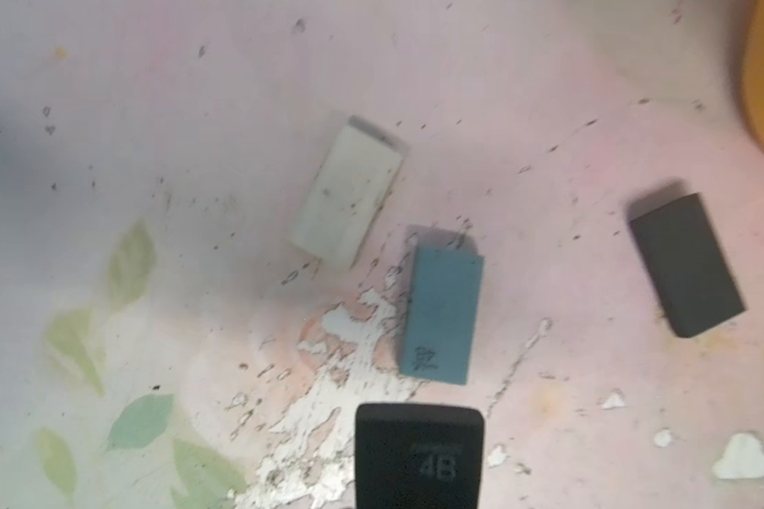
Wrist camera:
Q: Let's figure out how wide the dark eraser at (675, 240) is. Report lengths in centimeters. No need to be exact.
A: 3 cm
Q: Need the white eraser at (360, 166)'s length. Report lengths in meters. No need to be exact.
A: 0.04 m
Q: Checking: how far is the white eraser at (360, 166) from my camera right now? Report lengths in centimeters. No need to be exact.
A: 16 cm
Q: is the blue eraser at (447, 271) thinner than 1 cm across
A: No
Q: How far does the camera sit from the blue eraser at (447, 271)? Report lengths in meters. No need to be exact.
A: 0.16 m
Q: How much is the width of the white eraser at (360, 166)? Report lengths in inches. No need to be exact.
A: 1 in
